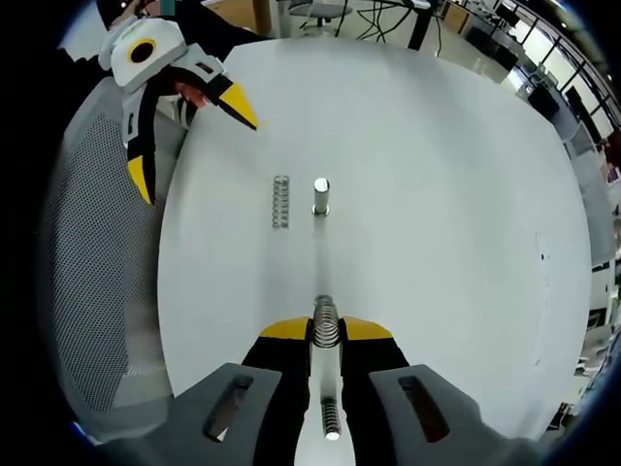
Input: Find the depth of the spot at (389, 174). I need it in centimetres.
Output: 21.8
Input: What's the range from the camera to the spot at (245, 276) (centimetres)?
Output: 18.7
Input: What depth would a depth sensor at the camera report for the spot at (270, 307) (centimetres)?
Output: 18.1
Input: what depth is the spot at (446, 138) at
I need it in centimetres.
Output: 23.8
Input: What's the camera depth reading for the spot at (437, 166) (centimetres)?
Output: 22.4
Input: Now determine: the spot at (447, 125) or the spot at (386, 56), which is farther from the camera?
Output: spot at (386, 56)
Input: How far is it from the spot at (447, 125) over to the spot at (386, 56) (centimetres)?
Output: 20.4
